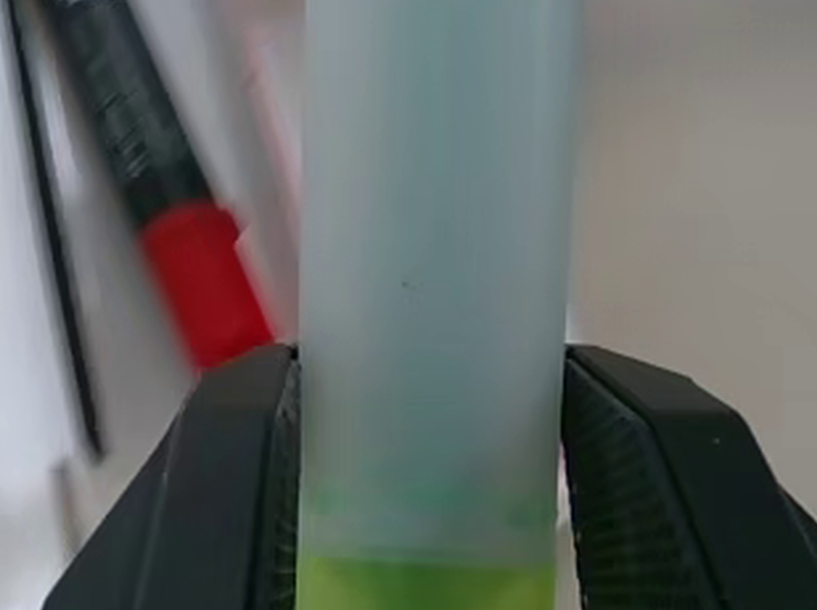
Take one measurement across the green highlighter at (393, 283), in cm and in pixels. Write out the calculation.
Real size ≈ 2.5 cm
Opposite edges: (301, 281), (565, 287)
Apparent size = sqrt((565 - 301)^2 + (287 - 281)^2) = 264 px
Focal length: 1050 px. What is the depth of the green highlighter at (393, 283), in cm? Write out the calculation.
Depth = focal length * real size / apparent size = 1050 * 2.5 / 264 = 9.9 cm
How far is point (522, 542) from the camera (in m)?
0.098
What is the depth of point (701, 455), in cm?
7.4
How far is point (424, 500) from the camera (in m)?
0.098
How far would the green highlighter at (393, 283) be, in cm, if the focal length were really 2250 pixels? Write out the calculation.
Depth = focal length * real size / apparent size = 2250 * 2.5 / 264 = 21.3 cm
